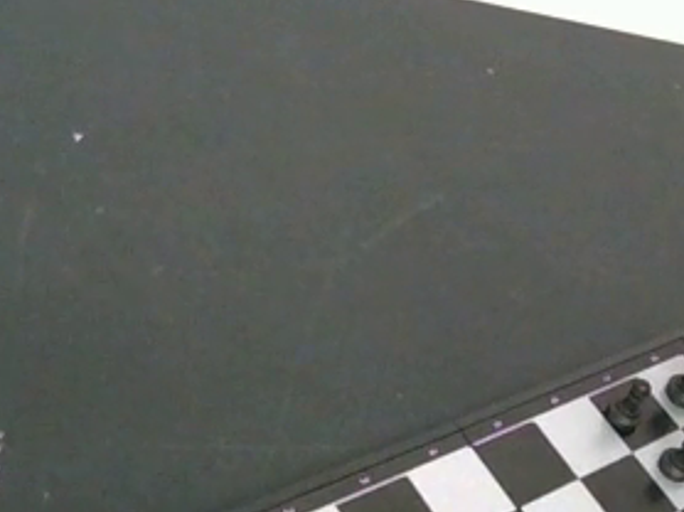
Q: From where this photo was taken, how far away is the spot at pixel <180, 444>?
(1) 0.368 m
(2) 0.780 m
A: (1)
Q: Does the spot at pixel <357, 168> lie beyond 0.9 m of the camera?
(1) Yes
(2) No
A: (2)
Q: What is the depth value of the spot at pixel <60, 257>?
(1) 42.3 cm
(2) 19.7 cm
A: (1)
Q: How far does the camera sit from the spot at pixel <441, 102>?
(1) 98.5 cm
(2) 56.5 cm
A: (2)
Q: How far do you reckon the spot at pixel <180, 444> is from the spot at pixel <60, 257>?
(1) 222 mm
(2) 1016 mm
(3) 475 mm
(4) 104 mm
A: (4)
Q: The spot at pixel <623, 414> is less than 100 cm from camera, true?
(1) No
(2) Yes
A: (2)
